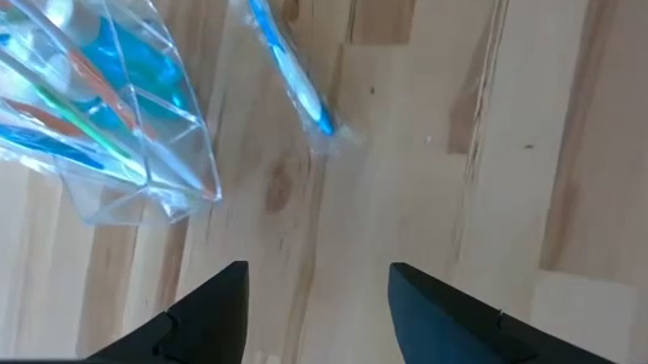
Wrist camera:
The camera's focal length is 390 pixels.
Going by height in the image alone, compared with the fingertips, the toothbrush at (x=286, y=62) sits higher.
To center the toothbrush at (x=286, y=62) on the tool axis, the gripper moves 0.3 in to the left and 2.5 in up.
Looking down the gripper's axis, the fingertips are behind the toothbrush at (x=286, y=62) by 7.3 in.
